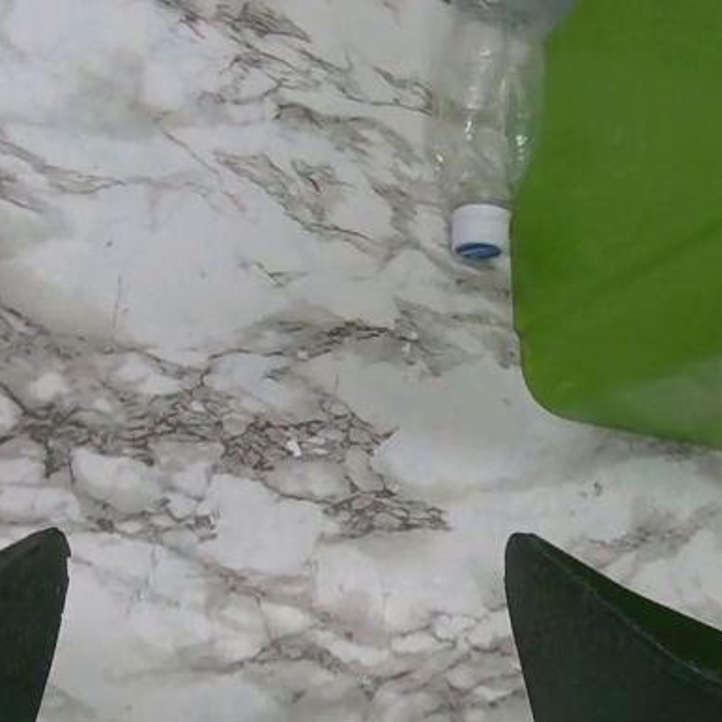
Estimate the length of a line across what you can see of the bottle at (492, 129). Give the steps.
Actual size ≈ 6.2 cm
Edges: (430, 122), (536, 134)
Apparent size = √((536 - 430)² + (134 - 122)²) = 107 px
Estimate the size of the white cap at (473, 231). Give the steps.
Actual size ≈ 3.0 cm
Edges: (451, 231), (507, 231)
Apparent size = 507 - 451 = 56 px
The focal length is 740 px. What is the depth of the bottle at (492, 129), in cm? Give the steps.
Depth = focal length · actual size / apparent size = 740 · 6.2 / 107 = 42.9 cm
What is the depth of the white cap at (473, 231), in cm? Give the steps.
Depth = focal length · actual size / apparent size = 740 · 3.0 / 56 = 39.6 cm
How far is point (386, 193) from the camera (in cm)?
40.2
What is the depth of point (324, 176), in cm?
38.7
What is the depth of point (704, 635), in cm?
9.3
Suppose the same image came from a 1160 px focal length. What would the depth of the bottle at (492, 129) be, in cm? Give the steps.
Depth = focal length · actual size / apparent size = 1160 · 6.2 / 107 = 67.2 cm
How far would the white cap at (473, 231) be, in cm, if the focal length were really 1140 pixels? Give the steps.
Depth = focal length · actual size / apparent size = 1140 · 3.0 / 56 = 61.1 cm
